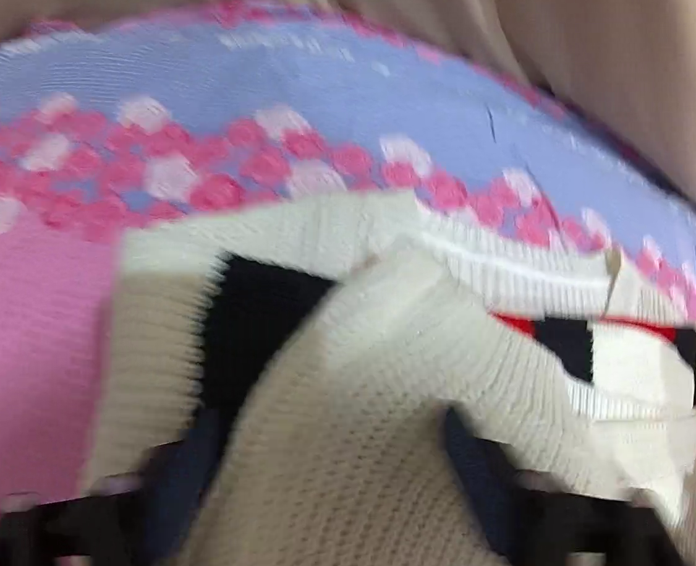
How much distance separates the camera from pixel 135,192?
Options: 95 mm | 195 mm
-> 195 mm
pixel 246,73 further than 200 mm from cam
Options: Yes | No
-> Yes
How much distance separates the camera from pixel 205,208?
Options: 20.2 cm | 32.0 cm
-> 20.2 cm
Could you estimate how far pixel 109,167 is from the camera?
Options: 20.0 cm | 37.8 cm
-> 20.0 cm
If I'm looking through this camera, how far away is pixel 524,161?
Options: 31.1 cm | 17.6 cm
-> 31.1 cm
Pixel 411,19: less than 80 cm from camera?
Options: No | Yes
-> Yes
